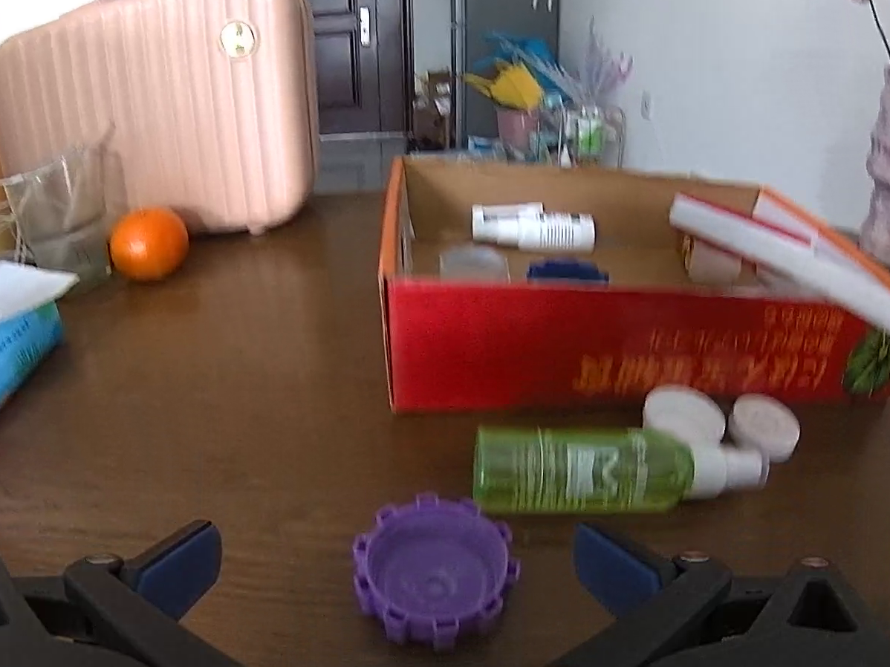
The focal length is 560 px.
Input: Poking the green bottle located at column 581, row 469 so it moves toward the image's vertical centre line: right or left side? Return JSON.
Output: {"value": "right"}
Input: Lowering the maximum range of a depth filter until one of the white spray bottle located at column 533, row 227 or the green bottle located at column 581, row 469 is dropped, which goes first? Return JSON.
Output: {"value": "the white spray bottle"}
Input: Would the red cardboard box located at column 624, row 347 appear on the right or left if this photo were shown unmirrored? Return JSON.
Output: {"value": "right"}
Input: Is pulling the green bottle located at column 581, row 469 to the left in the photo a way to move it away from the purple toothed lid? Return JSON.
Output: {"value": "no"}
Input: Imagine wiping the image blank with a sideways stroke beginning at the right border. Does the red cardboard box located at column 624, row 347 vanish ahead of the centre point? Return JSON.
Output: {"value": "yes"}
